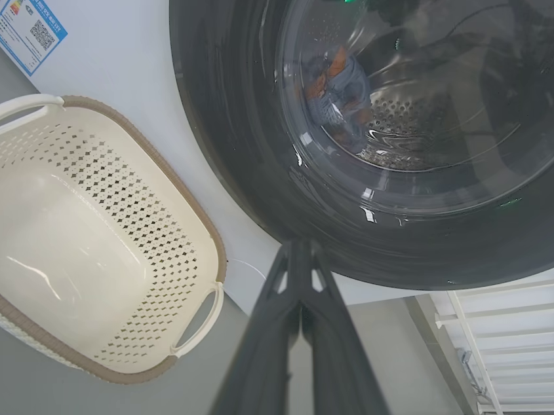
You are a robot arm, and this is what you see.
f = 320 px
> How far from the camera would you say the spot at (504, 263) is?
0.316 metres
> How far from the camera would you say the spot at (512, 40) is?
0.256 metres
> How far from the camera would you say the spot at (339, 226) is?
0.371 metres
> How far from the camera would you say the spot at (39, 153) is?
0.382 metres
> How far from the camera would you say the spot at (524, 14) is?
0.238 metres
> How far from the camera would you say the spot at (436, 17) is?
0.282 metres
